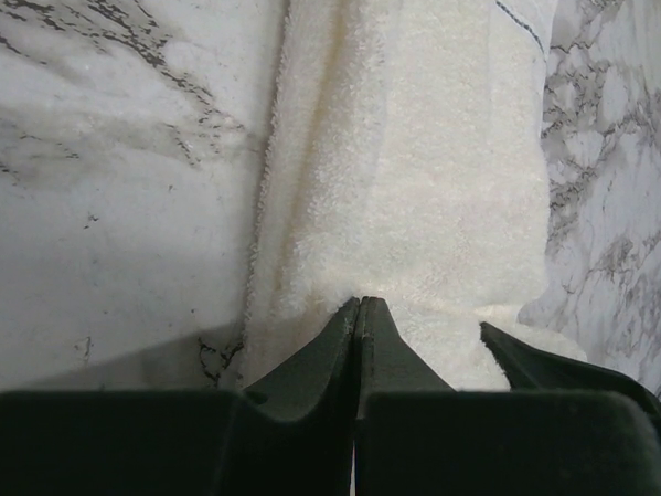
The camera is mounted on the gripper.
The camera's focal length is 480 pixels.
From the lens, the cream towel at (408, 176) is about 157 mm away.
From the lens, the spot at pixel (400, 117) is about 150 mm away.
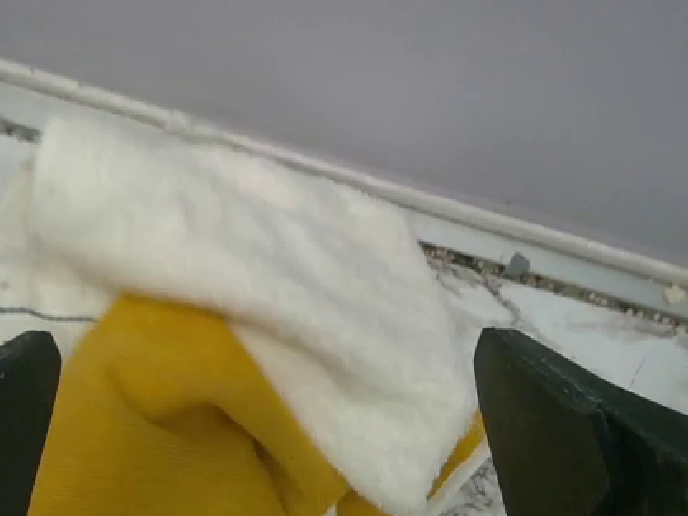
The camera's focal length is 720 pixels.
From the lens, the mustard-yellow towel at (157, 515) is about 225 mm away.
From the lens, the cream-white towel at (254, 251) is about 285 mm away.
